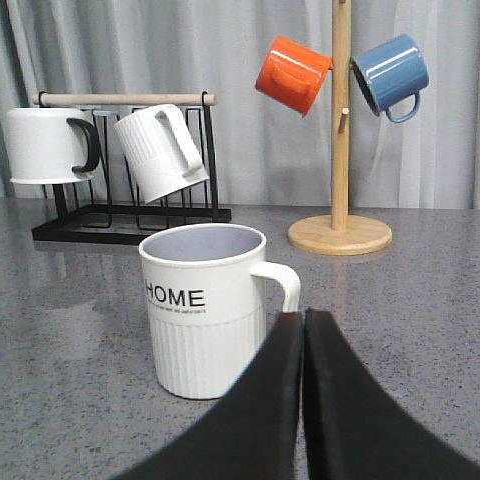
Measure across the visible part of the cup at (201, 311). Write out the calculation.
Real size ~ 9.7 cm
Opposite edges: (149, 319), (299, 298)
Size in the image = sqrt((299 - 149)**2 + (319 - 298)**2) = 151 px
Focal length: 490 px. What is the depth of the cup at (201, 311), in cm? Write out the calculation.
Distance = focal length * real size / size in the image = 490 * 9.7 / 151 = 31.5 cm
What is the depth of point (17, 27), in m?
0.778
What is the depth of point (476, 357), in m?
0.371
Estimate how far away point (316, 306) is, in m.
0.449
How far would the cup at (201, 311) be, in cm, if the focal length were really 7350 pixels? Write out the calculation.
Distance = focal length * real size / size in the image = 7350 * 9.7 / 151 = 472.2 cm
